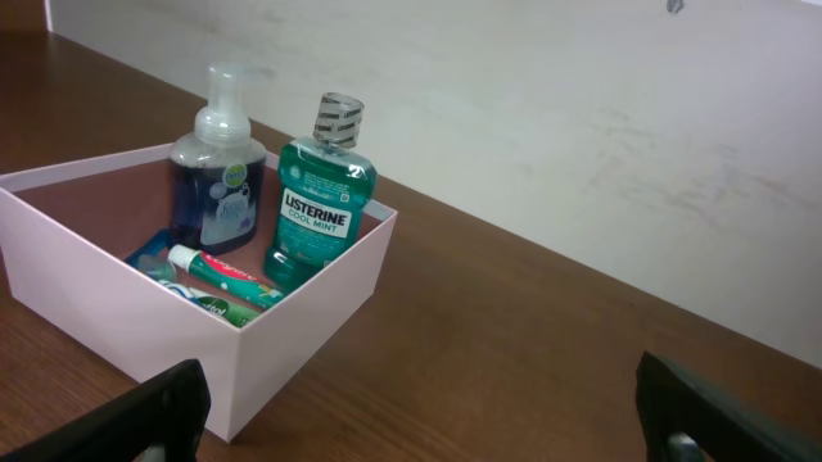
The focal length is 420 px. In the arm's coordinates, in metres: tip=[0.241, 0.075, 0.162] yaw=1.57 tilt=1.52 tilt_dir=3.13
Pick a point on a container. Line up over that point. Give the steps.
Container: at (129, 340)
Going straight down, the gripper lands: below the image
Error right in the image ≈ -0.131 m
Error up in the image ≈ 0.115 m
Image right, in the arm's axes = (cos(yaw), sin(yaw)) = (cos(1.57), sin(1.57)) = (0.001, 1.000)
Image up, in the arm's axes = (-sin(yaw), cos(yaw)) = (-1.000, 0.001)
Move = error right × image right + error up × image up = -0.131 × (0.001, 1.000) + 0.115 × (-1.000, 0.001) = (-0.115, -0.131) m
Goal = tip + move = (0.241, 0.075) + (-0.115, -0.131) = (0.126, -0.056) m
Distance to move = √((-0.115)² + (-0.131)²) = 0.174 m
Already lined up (within 0.02 m)? 0.174 ≥ 0.02, so no
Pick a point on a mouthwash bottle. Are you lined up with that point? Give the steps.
Mouthwash bottle: at (315, 204)
Going straight down, the gripper lands: below the image
Error right in the image ≈ -0.054 m
Error up in the image ≈ 0.226 m
Image right, in the arm's axes = (cos(yaw), sin(yaw)) = (cos(1.57), sin(1.57)) = (0.001, 1.000)
Image up, in the arm's axes = (-sin(yaw), cos(yaw)) = (-1.000, 0.001)
Move = error right × image right + error up × image up = -0.054 × (0.001, 1.000) + 0.226 × (-1.000, 0.001) = (-0.226, -0.054) m
Goal = tip + move = (0.241, 0.075) + (-0.226, -0.054) = (0.015, 0.021) m
Distance to move = √((-0.226)² + (-0.054)²) = 0.232 m
Lined up (within 0.02 m)? 0.232 ≥ 0.02, so no
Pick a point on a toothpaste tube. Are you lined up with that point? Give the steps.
Toothpaste tube: at (226, 267)
Going straight down, the gripper lands: below the image
Error right in the image ≈ -0.114 m
Error up in the image ≈ 0.224 m
Image right, in the arm's axes = (cos(yaw), sin(yaw)) = (cos(1.57), sin(1.57)) = (0.001, 1.000)
Image up, in the arm's axes = (-sin(yaw), cos(yaw)) = (-1.000, 0.001)
Move = error right × image right + error up × image up = -0.114 × (0.001, 1.000) + 0.224 × (-1.000, 0.001) = (-0.224, -0.114) m
Goal = tip + move = (0.241, 0.075) + (-0.224, -0.114) = (0.017, -0.039) m
Distance to move = √((-0.224)² + (-0.114)²) = 0.251 m
Lined up (within 0.02 m)? 0.251 ≥ 0.02, so no
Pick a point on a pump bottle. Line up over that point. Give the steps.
Pump bottle: at (221, 180)
Going straight down, the gripper lands: below the image
Error right in the image ≈ -0.136 m
Error up in the image ≈ 0.255 m
Image right, in the arm's axes = (cos(yaw), sin(yaw)) = (cos(1.57), sin(1.57)) = (0.001, 1.000)
Image up, in the arm's axes = (-sin(yaw), cos(yaw)) = (-1.000, 0.001)
Move = error right × image right + error up × image up = -0.136 × (0.001, 1.000) + 0.255 × (-1.000, 0.001) = (-0.255, -0.136) m
Goal = tip + move = (0.241, 0.075) + (-0.255, -0.136) = (-0.014, -0.061) m
Distance to move = √((-0.255)² + (-0.136)²) = 0.289 m
Already lined up (within 0.02 m)? 0.289 ≥ 0.02, so no
